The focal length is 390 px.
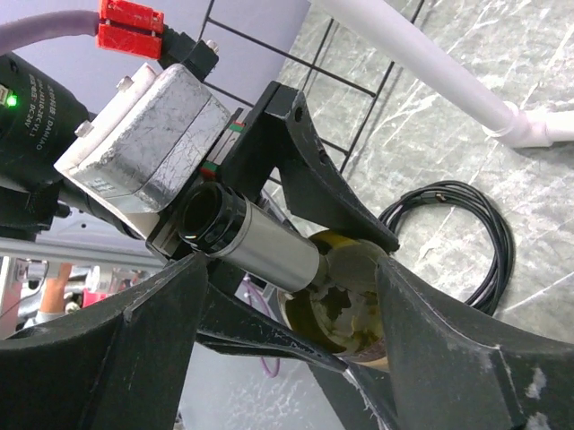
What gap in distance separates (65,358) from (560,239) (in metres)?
0.378

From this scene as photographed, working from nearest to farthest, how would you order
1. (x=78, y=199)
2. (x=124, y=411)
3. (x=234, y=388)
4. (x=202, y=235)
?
(x=124, y=411)
(x=202, y=235)
(x=78, y=199)
(x=234, y=388)

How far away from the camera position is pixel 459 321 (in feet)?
0.267

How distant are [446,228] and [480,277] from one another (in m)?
0.065

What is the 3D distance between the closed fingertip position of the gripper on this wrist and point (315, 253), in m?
0.050

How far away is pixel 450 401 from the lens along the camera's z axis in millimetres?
71

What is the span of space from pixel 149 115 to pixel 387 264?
0.088m

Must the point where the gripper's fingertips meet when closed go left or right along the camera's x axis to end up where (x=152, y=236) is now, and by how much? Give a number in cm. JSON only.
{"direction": "left", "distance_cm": 5.7}

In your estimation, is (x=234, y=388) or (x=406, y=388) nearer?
(x=406, y=388)

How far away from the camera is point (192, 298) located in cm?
13.4

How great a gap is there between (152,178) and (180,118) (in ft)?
0.065

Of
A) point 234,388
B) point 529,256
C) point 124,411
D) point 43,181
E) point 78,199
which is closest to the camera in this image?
point 124,411

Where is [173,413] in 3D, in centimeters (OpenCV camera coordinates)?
(-3.4, 5.9, 11.7)

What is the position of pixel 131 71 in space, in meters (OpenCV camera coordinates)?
(-0.273, -0.254, 0.694)

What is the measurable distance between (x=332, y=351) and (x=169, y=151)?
0.141m

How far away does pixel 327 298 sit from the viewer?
209 mm

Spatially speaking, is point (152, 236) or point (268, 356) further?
point (268, 356)

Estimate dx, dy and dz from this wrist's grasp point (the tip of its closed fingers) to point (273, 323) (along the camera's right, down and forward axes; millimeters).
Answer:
(-7, 35, 42)

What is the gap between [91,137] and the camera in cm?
11.7

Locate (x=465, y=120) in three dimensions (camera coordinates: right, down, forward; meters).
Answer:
(0.199, -0.106, 0.424)

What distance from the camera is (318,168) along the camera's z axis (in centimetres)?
20.9

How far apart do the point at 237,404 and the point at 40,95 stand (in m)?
0.632

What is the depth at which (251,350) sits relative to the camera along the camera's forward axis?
218 millimetres

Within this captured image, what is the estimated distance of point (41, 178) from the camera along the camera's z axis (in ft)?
0.598

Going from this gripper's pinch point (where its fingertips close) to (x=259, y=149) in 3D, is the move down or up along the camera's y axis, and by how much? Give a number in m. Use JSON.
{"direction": "up", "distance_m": 0.051}

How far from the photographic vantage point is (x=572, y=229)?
1.049 feet
